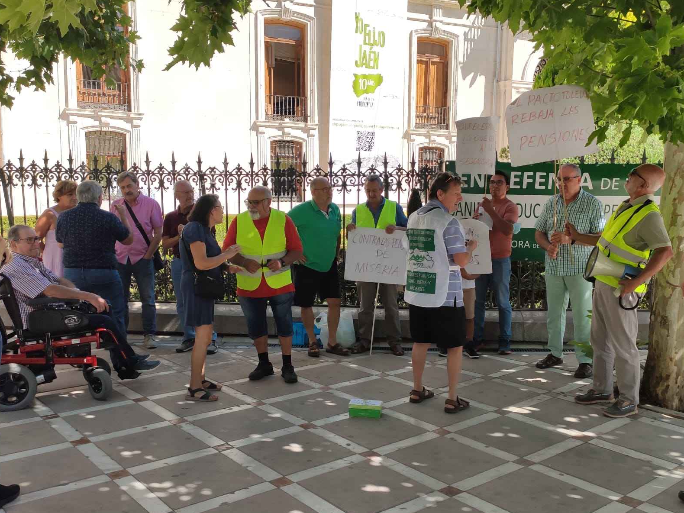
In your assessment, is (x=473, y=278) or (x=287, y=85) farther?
(x=287, y=85)

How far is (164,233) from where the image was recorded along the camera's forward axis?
7.56m

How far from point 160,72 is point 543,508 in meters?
21.4

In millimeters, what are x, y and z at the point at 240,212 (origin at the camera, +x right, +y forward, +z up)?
(-1060, 6619, 457)

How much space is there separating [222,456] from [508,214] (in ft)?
14.0

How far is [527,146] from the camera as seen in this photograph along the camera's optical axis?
556 centimetres

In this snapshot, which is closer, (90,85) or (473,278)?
(473,278)

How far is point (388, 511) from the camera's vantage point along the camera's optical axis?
3608 mm

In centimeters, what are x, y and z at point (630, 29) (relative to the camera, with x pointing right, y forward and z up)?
(195, 424, 153)

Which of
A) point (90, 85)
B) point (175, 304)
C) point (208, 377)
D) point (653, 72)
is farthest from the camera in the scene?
point (90, 85)

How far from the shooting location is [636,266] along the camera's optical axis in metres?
5.05

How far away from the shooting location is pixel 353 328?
7570mm

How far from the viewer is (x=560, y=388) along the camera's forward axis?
5.96 m

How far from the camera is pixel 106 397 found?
5.62 m

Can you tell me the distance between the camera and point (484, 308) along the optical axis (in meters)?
7.27

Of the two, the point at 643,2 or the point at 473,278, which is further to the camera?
the point at 473,278

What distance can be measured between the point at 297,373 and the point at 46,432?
97.9 inches

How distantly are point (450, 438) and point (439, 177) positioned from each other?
2.12 metres

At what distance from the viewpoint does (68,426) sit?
16.4ft

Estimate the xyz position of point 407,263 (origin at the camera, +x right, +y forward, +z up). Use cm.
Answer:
(57, 548, -6)

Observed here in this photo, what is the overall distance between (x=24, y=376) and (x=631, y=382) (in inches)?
202

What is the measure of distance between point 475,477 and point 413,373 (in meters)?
1.67

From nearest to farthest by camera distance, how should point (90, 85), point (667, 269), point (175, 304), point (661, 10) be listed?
1. point (661, 10)
2. point (667, 269)
3. point (175, 304)
4. point (90, 85)
